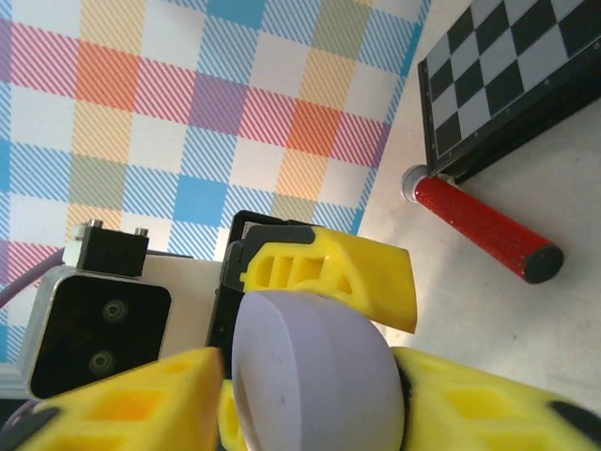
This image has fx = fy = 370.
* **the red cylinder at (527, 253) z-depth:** 30.4 cm
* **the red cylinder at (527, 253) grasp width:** 3.6 cm
